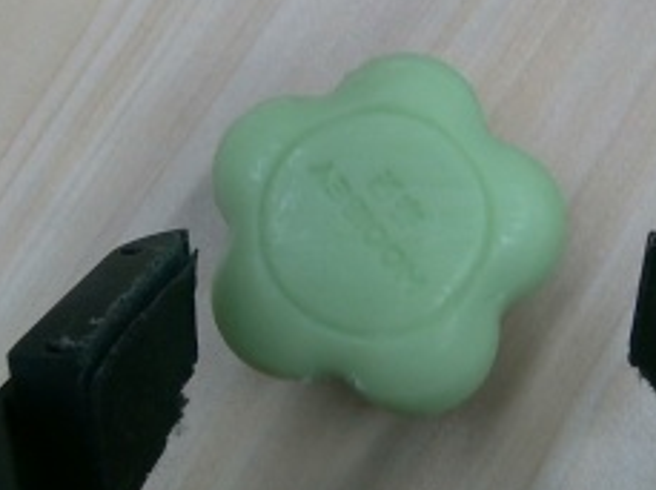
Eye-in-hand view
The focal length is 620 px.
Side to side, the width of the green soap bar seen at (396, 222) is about 5.7 centimetres.
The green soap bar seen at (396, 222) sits 10.4 centimetres from the camera.
